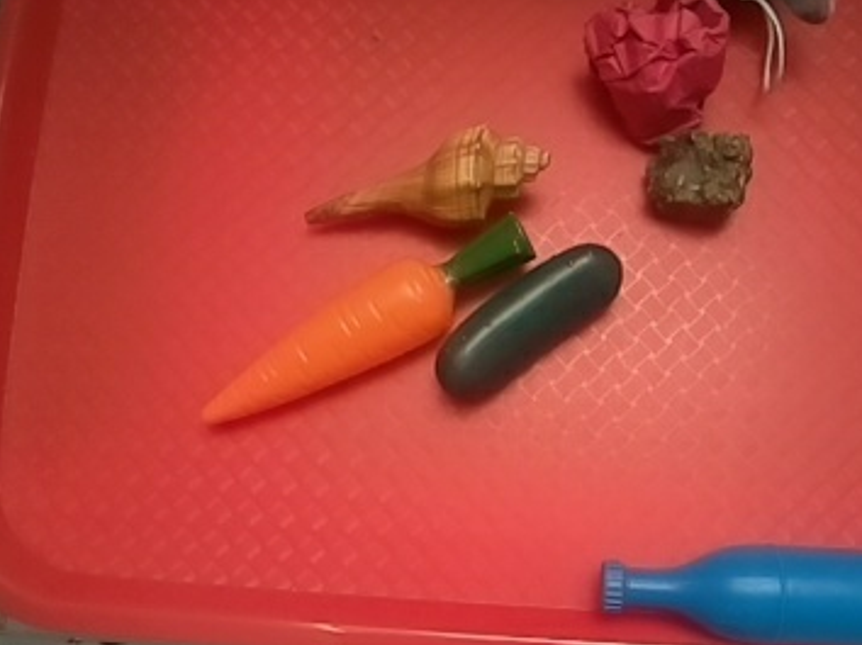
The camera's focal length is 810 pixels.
In top-left-origin pixel coordinates, would checking whether the y of the plastic pickle exceeds the y of the blue bottle at pixel 787,597 return true?

No.

Which edge should a side-to-side scan start from, left or right, if the orange carrot is meant to come after the blue bottle at pixel 787,597?

Right.

Which would be the incorrect pick if the instruction was 'take the one on the left in this view', the blue bottle at pixel 787,597 or the orange carrot?

The blue bottle.

